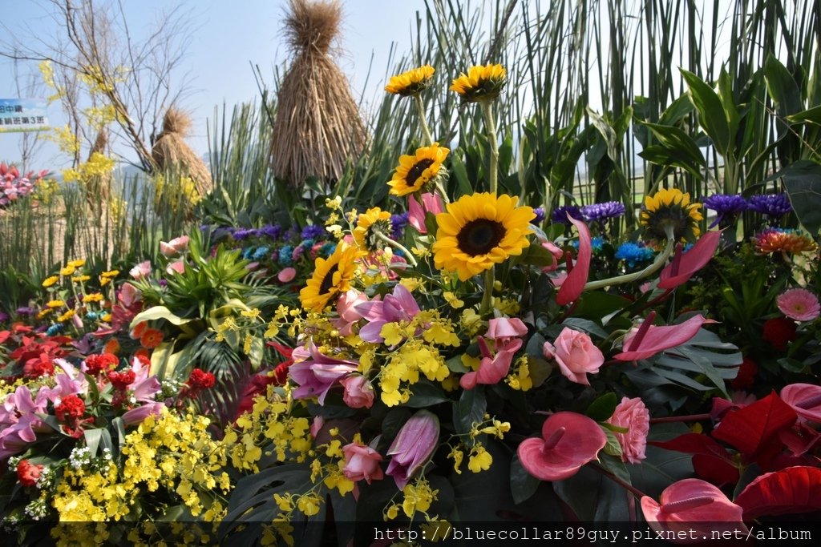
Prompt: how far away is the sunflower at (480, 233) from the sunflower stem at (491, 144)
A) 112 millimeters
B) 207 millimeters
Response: B

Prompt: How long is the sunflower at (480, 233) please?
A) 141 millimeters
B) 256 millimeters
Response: A

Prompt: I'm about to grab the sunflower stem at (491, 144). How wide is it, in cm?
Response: 1.3 centimeters

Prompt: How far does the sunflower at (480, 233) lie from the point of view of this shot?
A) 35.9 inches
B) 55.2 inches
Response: A

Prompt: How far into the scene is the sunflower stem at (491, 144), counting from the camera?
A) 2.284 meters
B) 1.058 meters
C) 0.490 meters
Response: B

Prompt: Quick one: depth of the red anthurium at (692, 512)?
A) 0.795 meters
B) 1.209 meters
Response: A

